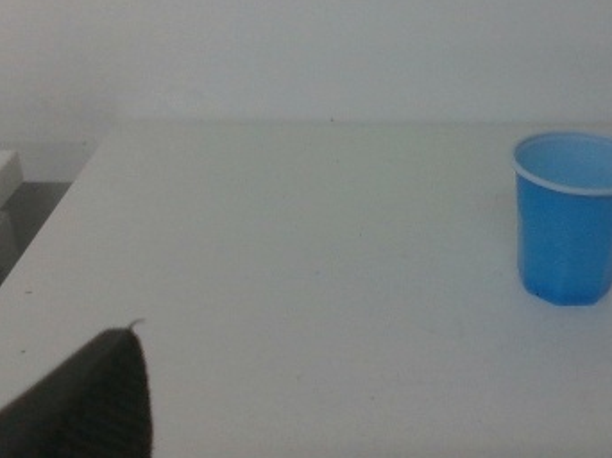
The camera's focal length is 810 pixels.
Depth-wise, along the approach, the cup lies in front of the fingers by 10.2 inches.
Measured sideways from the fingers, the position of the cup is 3.9 inches right.
